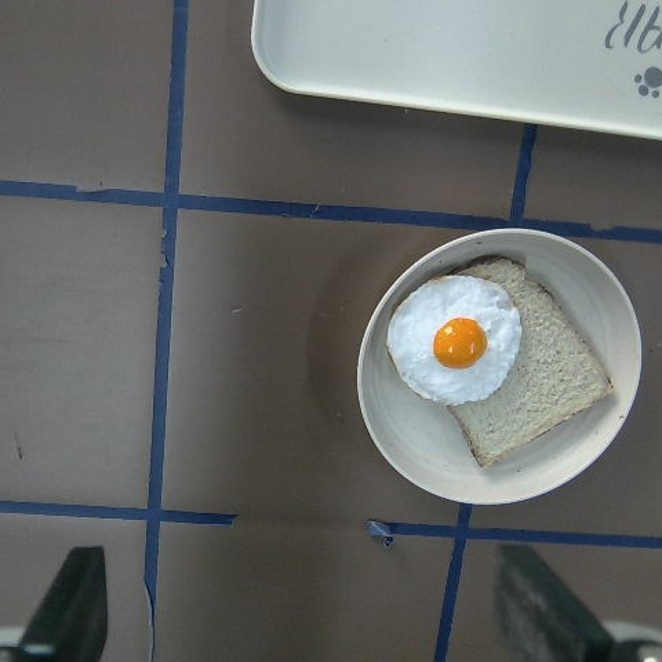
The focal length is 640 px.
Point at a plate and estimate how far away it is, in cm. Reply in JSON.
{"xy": [417, 435], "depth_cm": 47.5}
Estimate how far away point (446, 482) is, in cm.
47.4
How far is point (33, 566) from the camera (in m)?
0.50
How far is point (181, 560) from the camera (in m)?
0.51
